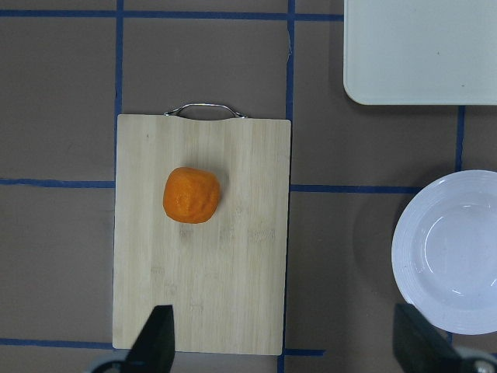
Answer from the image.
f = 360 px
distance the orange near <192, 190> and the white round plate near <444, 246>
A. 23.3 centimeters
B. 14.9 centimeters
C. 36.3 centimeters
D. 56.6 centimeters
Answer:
C
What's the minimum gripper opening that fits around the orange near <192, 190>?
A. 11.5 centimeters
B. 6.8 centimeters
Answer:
B
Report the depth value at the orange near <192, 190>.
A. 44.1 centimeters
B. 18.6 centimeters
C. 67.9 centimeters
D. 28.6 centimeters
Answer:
A
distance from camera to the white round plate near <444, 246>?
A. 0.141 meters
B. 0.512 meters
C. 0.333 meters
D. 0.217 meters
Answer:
B
